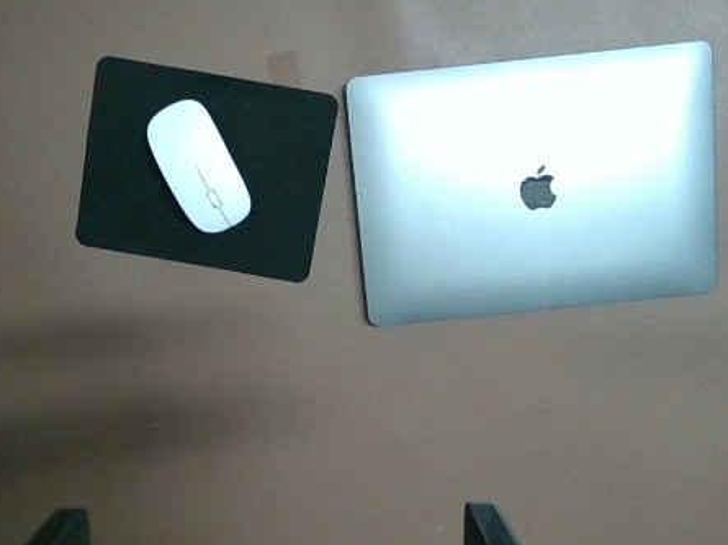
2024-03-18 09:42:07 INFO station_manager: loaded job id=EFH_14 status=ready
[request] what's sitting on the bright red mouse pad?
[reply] the pad is very dark, not red, and there's a mouse on it
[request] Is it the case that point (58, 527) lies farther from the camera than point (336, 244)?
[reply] No
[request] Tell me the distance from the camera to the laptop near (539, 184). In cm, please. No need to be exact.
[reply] 54 cm
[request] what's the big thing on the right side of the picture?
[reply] it's a closed laptop.
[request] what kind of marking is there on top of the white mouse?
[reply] it has a thin dark line with a small rectangular outline partway along it.
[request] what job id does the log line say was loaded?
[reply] the job id that was loaded is EFH_14.
